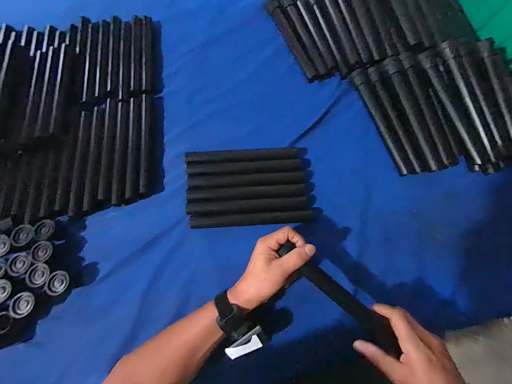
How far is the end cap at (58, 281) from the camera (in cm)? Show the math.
Edges: (64, 271), (49, 295)
Real span ≈ 4.7 cm
Span in pixels = √((64 - 49)² + (295 - 271)²) = 28 px
Focal length ≈ 220 px
Distance from the camera = focal length × real span / span in pixels = 220 × 4.7 / 28 = 36.9 cm
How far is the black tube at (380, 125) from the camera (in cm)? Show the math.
Edges: (355, 70), (405, 175)
Real span ≈ 24.4 cm
Span in pixels = √((405 - 355)² + (175 - 70)²) = 116 px
Distance from the camera = focal length × real span / span in pixels = 220 × 24.4 / 116 = 46.3 cm
